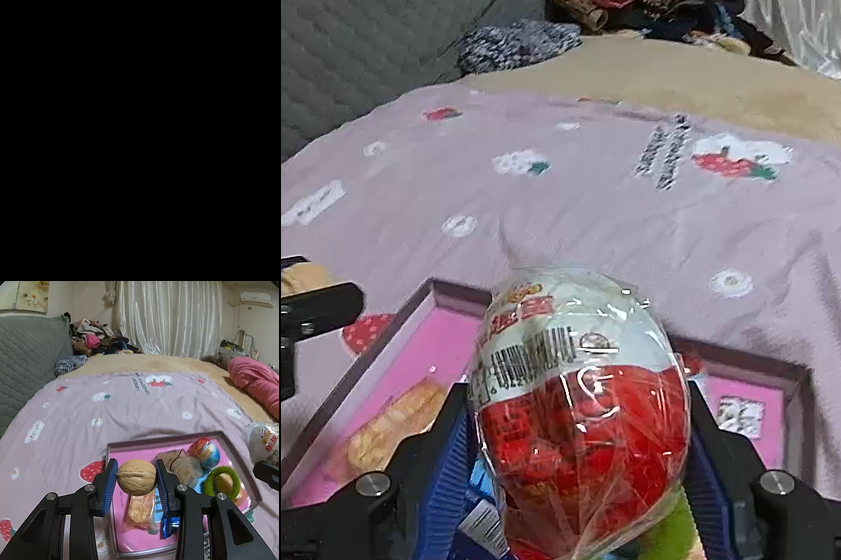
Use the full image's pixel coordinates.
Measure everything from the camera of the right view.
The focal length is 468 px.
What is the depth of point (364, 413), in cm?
29.9
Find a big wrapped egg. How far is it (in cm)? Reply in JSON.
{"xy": [582, 419], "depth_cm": 8.8}
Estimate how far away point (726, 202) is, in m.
0.512
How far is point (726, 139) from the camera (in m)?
0.667
